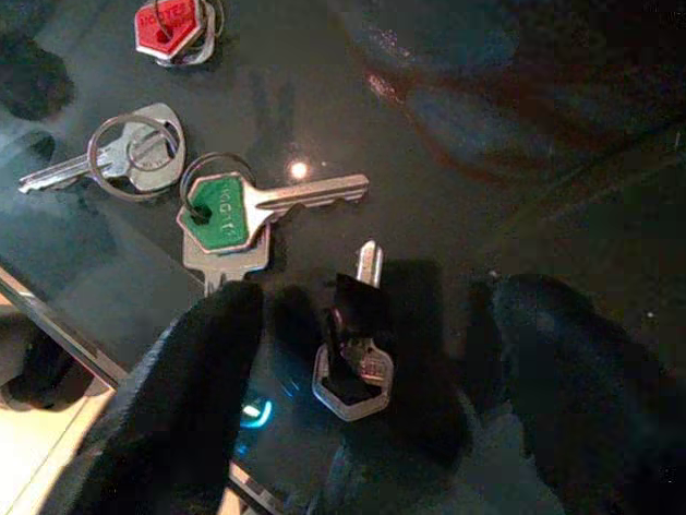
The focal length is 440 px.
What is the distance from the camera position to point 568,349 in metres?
0.074

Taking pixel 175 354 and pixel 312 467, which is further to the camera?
pixel 312 467

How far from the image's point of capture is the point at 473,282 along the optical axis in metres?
0.109

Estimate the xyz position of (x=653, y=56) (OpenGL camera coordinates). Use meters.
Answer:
(0.078, 0.051, -0.110)

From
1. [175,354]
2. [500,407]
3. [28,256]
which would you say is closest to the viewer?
[175,354]

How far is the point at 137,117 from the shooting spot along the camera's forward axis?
0.119 m

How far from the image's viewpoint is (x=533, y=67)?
4.48 inches

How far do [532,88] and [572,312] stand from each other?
0.065m

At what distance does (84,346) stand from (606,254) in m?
0.140

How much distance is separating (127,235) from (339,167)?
6.2 centimetres

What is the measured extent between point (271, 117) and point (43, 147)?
7.0cm

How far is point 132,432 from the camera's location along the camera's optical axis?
5.9cm

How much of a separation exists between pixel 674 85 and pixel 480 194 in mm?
55

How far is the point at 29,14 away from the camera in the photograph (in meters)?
0.137

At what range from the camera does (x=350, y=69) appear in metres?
0.120

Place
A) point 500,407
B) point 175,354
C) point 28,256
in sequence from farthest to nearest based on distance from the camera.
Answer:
point 28,256, point 500,407, point 175,354

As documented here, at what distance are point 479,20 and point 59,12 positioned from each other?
0.415ft

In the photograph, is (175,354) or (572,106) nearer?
(175,354)

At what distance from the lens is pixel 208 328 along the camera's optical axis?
0.076 m

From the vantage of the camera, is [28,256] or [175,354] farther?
[28,256]

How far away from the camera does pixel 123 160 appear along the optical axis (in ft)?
0.389

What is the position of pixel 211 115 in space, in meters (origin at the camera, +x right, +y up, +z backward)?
(-0.037, 0.040, -0.123)

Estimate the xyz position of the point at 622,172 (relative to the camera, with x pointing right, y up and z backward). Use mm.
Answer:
(70, 21, -109)
